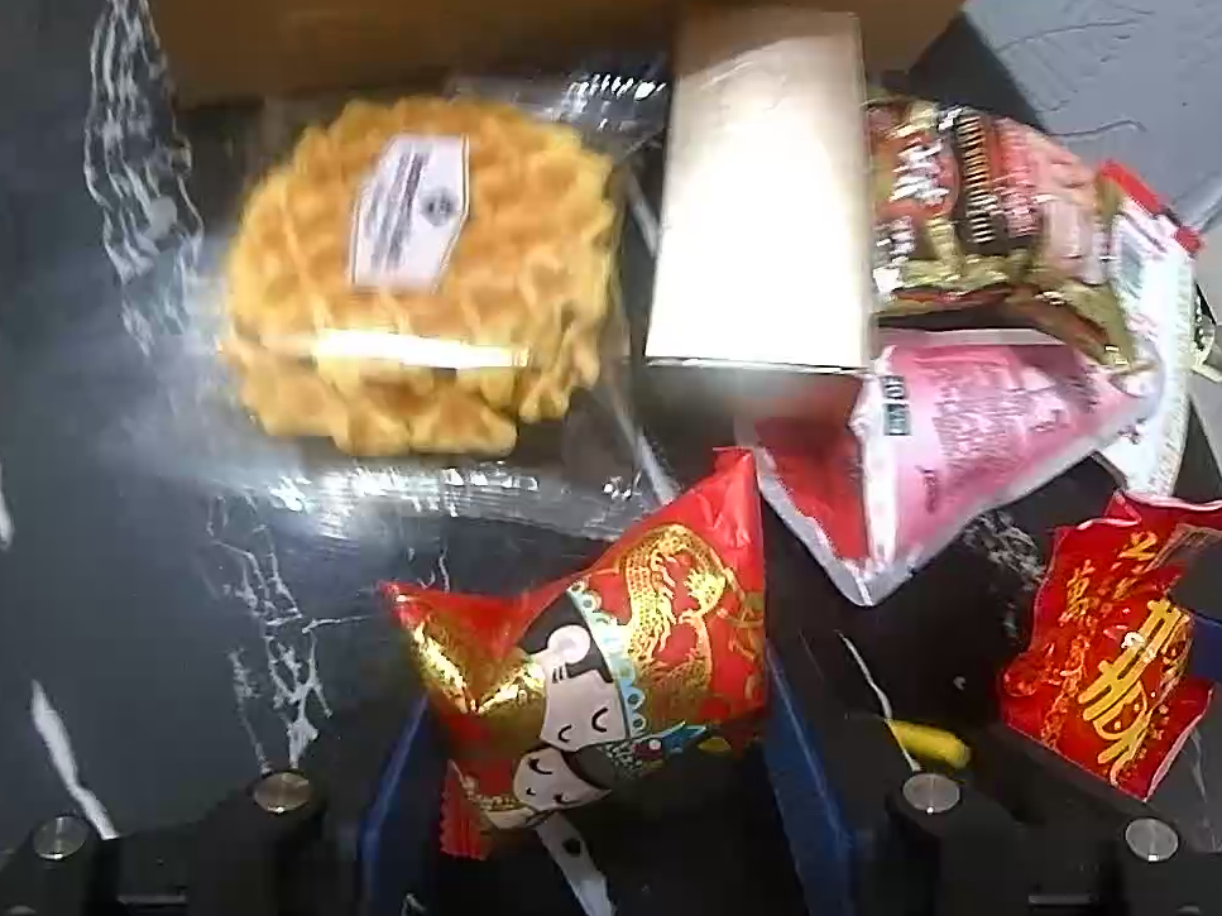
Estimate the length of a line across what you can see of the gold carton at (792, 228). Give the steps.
Physical size ≈ 4.4 cm
Endpoints: (659, 218), (870, 235)
Apparent size = √((870 - 659)² + (235 - 218)²) = 212 px
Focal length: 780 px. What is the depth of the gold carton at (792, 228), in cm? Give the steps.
Depth = focal length × physical size / apparent size = 780 × 4.4 / 212 = 16.2 cm
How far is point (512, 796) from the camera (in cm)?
10.2
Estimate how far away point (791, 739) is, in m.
0.092
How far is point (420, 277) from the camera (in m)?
0.138
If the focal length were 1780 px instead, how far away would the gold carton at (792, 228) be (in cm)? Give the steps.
Depth = focal length × physical size / apparent size = 1780 × 4.4 / 212 = 36.9 cm
